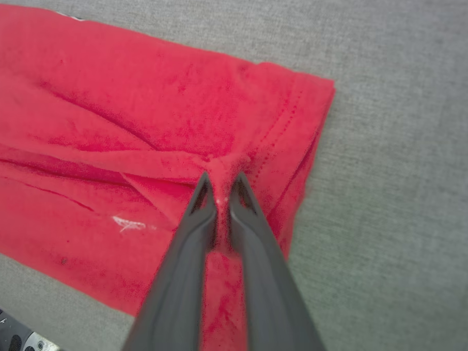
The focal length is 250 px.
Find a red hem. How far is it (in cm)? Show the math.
Position in the image: (296, 106)
Edges: (263, 191), (321, 78)
Size in pixels = sqrt((321 - 263)^2 + (191 - 78)^2) = 127 px
Real size: about 5.7 cm
Distance from the camera = focal length * real size / size in pixels = 250 * 5.7 / 127 = 11.2 cm
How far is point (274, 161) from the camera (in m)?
0.11
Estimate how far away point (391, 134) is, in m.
0.12
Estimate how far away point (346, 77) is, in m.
0.12
